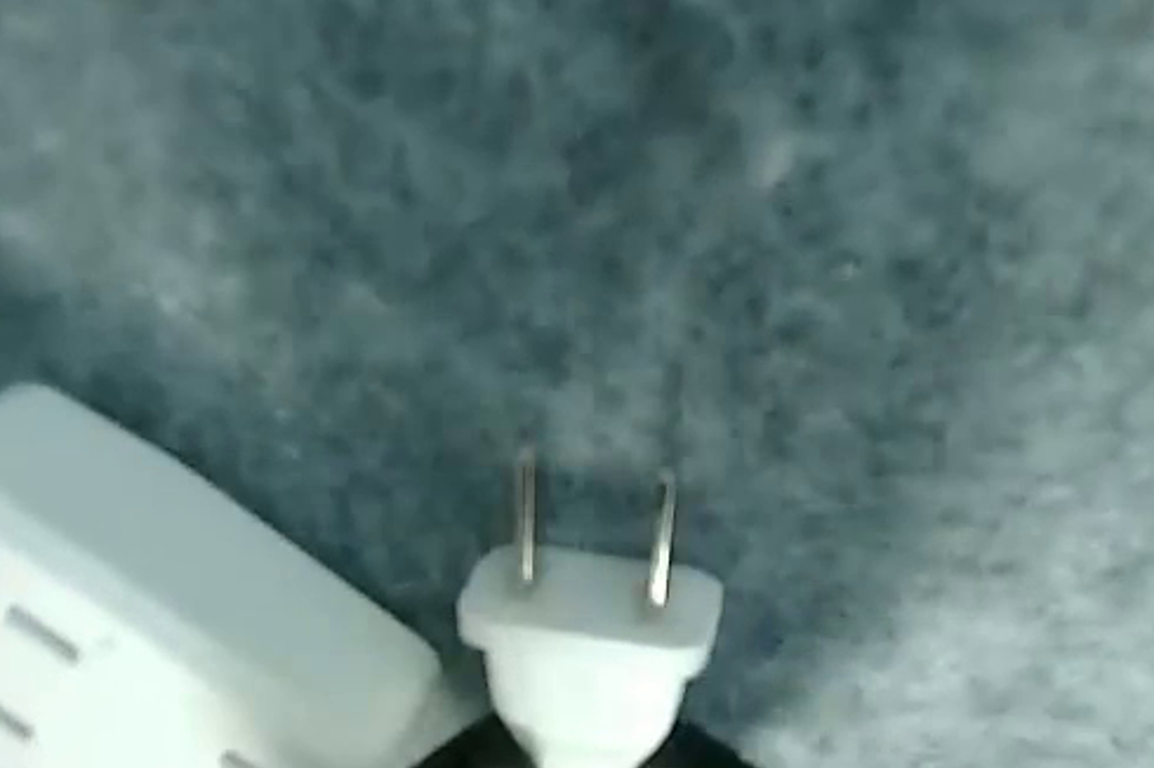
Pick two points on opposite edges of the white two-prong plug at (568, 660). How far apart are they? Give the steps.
Physical size ≈ 2.2 cm
Endpoints: (461, 616), (678, 705)
Size in the image = √((678 - 461)² + (705 - 616)²) = 235 px
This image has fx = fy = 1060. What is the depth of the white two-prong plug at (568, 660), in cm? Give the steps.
Depth = focal length × physical size / size in the image = 1060 × 2.2 / 235 = 9.9 cm
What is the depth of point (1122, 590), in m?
0.101
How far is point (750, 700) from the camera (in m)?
0.113
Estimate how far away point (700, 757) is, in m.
0.109
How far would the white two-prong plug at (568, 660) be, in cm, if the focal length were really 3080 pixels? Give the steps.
Depth = focal length × physical size / size in the image = 3080 × 2.2 / 235 = 28.8 cm
